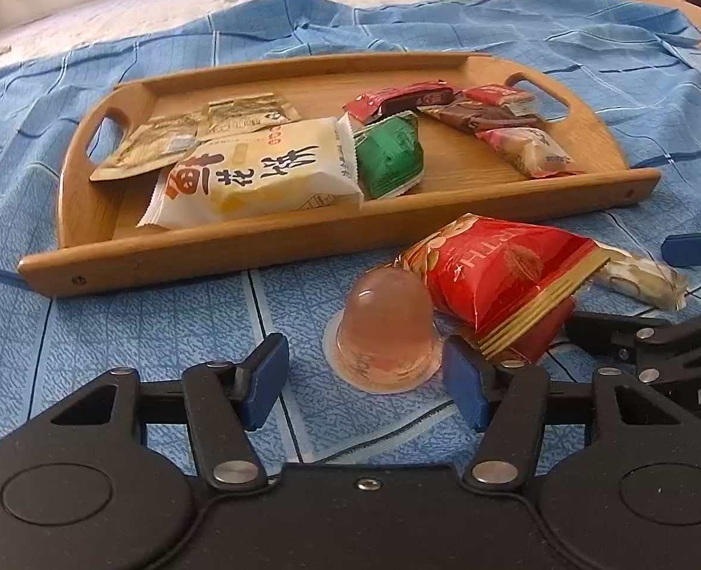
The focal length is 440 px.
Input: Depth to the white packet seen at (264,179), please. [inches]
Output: 7.6 inches
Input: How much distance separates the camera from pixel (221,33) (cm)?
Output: 47.2 centimeters
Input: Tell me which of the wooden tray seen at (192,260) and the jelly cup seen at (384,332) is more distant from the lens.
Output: the wooden tray
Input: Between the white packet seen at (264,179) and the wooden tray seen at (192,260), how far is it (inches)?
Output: 1.9 inches
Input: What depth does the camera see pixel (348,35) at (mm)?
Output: 463 millimeters
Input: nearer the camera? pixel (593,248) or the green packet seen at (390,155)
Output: pixel (593,248)
